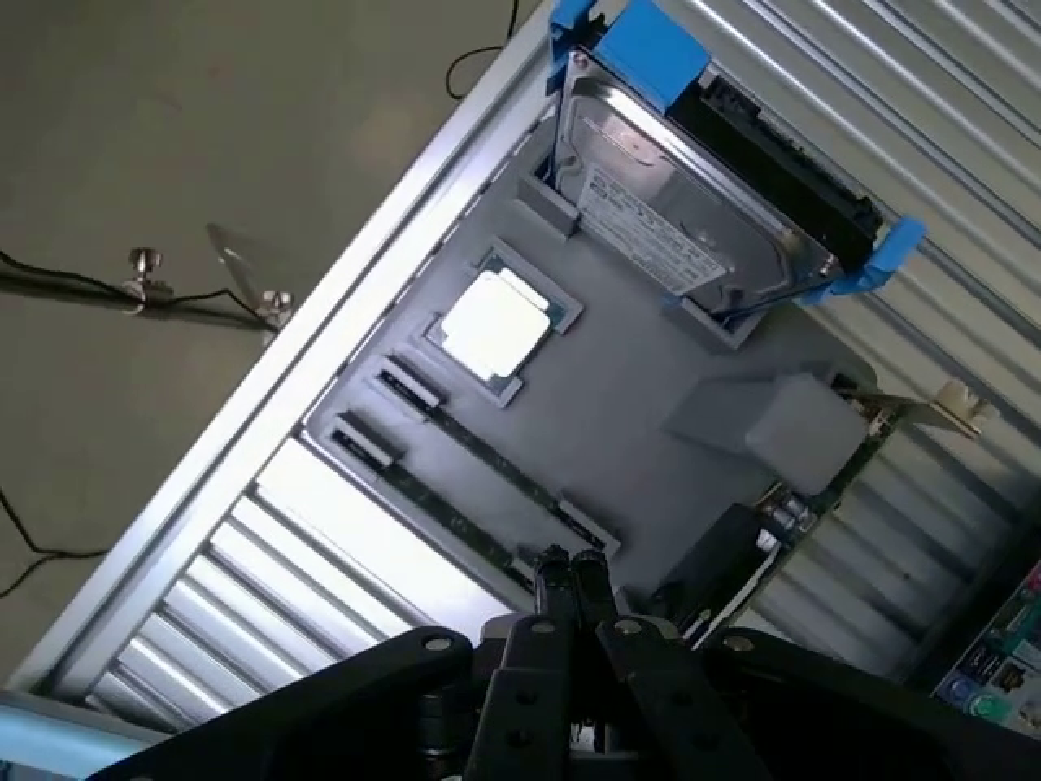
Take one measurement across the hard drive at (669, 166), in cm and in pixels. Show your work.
Physical size ≈ 9.7 cm
Endpoints: (565, 87), (822, 283)
Size in the image = √((822 − 565)² + (283 − 87)²) = 323 px
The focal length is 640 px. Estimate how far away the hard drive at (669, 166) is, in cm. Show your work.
Distance from the camera = focal length × physical size ÷ size in the image = 640 × 9.7 ÷ 323 = 19.2 cm
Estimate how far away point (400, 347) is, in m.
0.322
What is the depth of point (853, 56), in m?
0.330
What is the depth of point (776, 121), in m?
0.330
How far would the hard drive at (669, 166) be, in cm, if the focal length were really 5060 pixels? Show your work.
Distance from the camera = focal length × physical size ÷ size in the image = 5060 × 9.7 ÷ 323 = 152.0 cm
